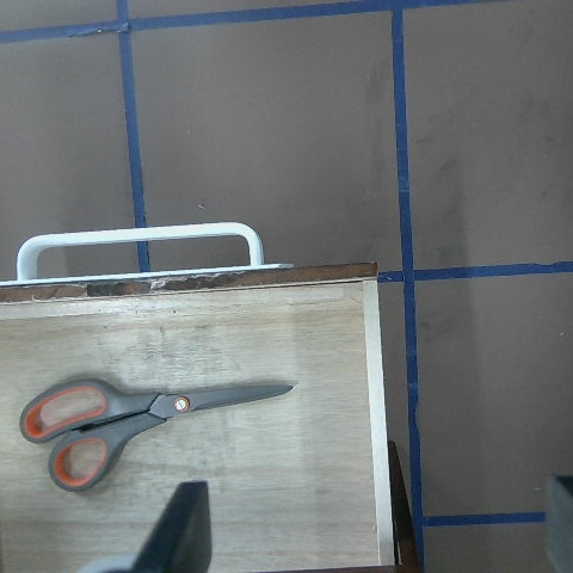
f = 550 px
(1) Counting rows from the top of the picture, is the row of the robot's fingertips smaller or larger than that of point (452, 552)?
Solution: Smaller.
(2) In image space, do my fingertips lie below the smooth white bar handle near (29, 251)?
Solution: Yes.
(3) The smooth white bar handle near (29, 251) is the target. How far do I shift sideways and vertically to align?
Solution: 22.2 cm to the left; 6.2 cm up.
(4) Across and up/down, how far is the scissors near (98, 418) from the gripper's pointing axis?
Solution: 18.1 cm to the left; 5.8 cm down.
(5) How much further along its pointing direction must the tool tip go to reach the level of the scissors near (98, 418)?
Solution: Approximately 23.2 cm.
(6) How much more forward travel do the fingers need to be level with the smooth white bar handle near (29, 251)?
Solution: Approximately 22.7 cm.
